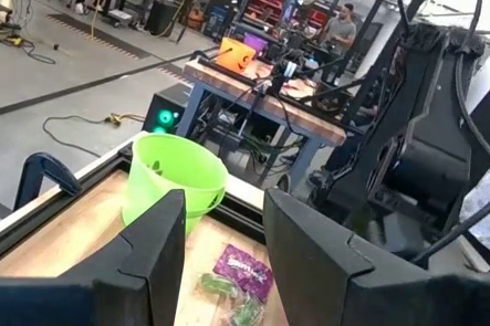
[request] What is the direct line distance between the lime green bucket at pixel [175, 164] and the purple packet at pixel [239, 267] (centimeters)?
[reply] around 18.9 cm
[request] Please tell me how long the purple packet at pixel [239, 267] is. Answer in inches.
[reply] around 3.3 in
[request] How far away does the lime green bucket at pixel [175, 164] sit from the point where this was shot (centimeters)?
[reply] around 58.8 cm
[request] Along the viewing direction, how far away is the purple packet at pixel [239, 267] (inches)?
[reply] around 20.7 in
